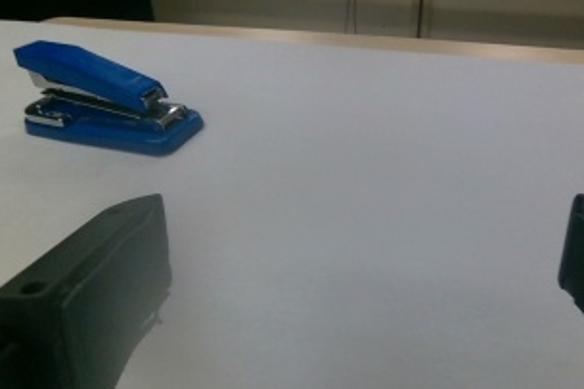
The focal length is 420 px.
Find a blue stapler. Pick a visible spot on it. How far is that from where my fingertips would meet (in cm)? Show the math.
Where the fingertips would meet: pixel (357, 205), depth ≈ 11.2 cm
Blue stapler: pixel (104, 108), depth ≈ 28.4 cm
Forward = object depth − fingertip depth = 28.4 − 11.2 = 17.2 cm
Right of the fingertips ≈ -16.0 cm
Down from the fingertips ≈ -5.7 cm
Total distance = √(forward² + right² + down²) = √(17.2² + (-16.0)² + (-5.7)²) = 24.2 cm
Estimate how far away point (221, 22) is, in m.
1.572
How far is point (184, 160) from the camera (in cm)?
26.9
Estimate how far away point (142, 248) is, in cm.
8.0
